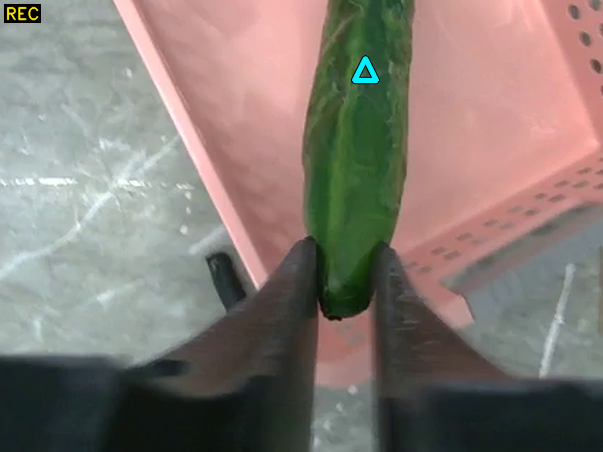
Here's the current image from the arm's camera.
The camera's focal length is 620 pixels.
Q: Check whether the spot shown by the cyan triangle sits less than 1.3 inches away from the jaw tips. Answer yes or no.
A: No.
